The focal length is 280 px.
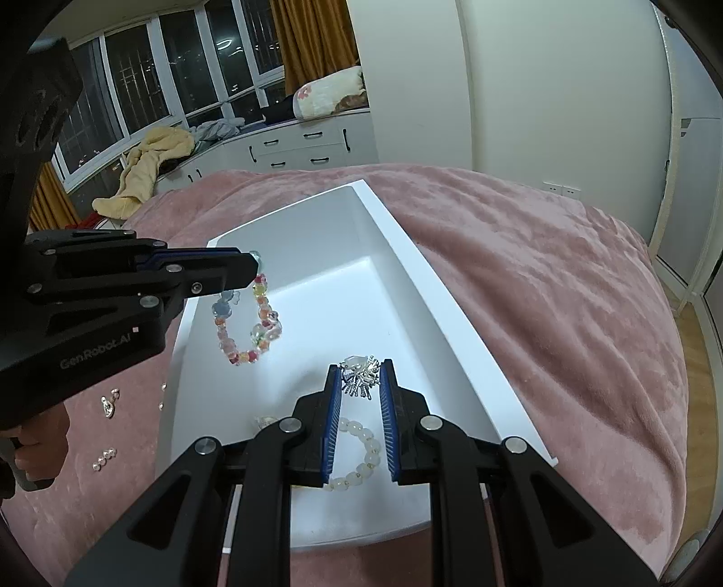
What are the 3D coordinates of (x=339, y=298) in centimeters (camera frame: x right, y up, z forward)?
(-2.4, 0.2, 29.9)

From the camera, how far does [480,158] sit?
2.954 ft

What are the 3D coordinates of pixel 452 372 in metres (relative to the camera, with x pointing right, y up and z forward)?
(0.044, -0.035, 0.127)

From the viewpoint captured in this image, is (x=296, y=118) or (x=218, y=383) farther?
(x=296, y=118)

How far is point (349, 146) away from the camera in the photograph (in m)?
1.362

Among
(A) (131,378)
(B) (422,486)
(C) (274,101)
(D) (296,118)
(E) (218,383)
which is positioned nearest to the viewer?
(B) (422,486)

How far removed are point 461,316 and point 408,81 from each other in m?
0.980

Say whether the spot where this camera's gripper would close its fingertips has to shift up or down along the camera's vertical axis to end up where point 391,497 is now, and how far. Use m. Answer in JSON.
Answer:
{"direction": "down", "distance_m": 0.097}

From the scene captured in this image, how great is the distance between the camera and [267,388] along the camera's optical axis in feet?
0.780

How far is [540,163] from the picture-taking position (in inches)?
31.18

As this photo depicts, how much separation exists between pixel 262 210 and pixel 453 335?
0.487 metres

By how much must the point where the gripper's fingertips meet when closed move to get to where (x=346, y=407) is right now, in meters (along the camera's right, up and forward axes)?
(-0.013, -0.049, 0.081)

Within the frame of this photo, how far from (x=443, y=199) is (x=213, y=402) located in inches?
14.48

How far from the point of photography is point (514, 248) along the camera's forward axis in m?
0.264

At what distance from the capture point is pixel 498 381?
98 mm

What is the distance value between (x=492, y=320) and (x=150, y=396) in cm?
38.0

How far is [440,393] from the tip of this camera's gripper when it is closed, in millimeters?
73

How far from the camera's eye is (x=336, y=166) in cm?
149.1

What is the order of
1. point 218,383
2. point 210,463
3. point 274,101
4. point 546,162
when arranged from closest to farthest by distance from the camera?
point 210,463 < point 218,383 < point 546,162 < point 274,101

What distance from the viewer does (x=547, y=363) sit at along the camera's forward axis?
6.89 inches

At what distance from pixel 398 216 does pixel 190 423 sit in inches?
12.49

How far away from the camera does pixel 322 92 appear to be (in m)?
1.143

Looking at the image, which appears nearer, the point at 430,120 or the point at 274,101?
the point at 430,120

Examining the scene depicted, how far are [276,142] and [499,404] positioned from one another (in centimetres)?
188.7

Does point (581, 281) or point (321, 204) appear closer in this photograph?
point (581, 281)

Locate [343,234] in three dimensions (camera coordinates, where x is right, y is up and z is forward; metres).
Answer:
(-0.021, 0.075, 0.308)

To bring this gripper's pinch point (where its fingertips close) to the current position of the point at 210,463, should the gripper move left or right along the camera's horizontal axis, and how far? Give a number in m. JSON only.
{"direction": "left", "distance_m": 0.041}
